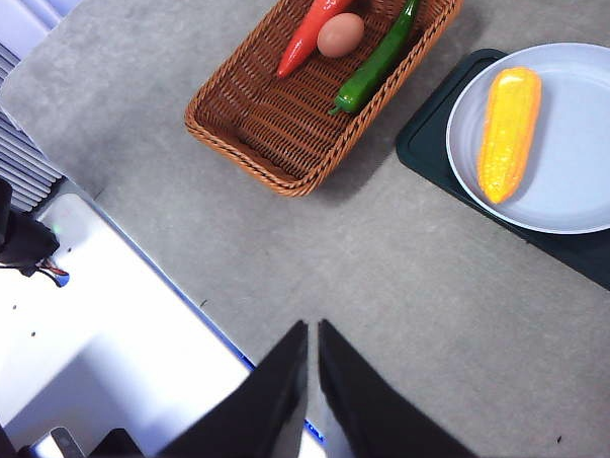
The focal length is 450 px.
Prompt: How much distance separates the camera from the point at (565, 363)? Give it in inches.
Response: 14.7

Prompt: need distance the green pepper at (378, 56) to the point at (367, 70)
Give it in inches. Answer skip if you can't see it.
Response: 0.9

